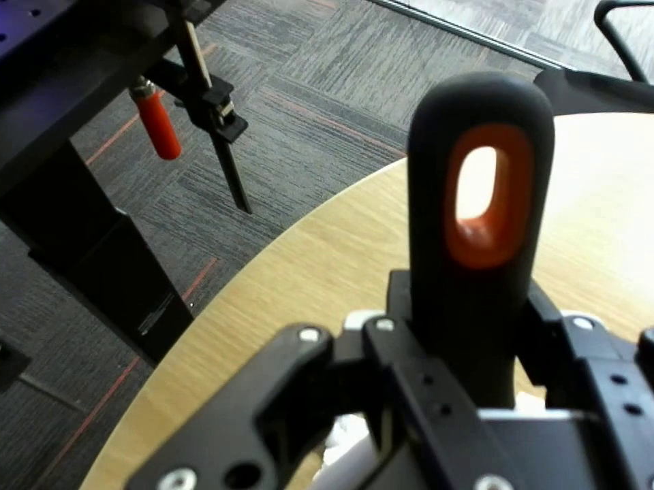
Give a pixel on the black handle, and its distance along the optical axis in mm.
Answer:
(473, 292), 124 mm

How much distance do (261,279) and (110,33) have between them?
18.7 cm

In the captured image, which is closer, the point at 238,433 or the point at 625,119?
the point at 238,433

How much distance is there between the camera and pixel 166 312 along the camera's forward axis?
26.48 inches

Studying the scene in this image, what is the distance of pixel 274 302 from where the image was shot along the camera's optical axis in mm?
365

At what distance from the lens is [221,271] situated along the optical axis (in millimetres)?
1259

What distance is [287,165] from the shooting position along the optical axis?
4.684 feet

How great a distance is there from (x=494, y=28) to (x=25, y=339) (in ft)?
5.426

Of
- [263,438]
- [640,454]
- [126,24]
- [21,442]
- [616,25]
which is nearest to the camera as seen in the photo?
[640,454]

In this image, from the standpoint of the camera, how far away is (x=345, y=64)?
1617 mm

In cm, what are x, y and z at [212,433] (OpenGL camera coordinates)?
(-2.0, -3.3, -9.0)

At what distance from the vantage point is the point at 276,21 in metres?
1.731

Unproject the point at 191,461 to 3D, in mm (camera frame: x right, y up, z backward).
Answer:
(-22, -36, -84)

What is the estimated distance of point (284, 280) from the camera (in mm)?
375

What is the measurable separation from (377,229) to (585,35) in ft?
5.577

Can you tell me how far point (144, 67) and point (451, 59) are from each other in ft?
4.885

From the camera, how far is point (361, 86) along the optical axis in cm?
157.1

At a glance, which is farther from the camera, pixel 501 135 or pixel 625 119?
pixel 625 119
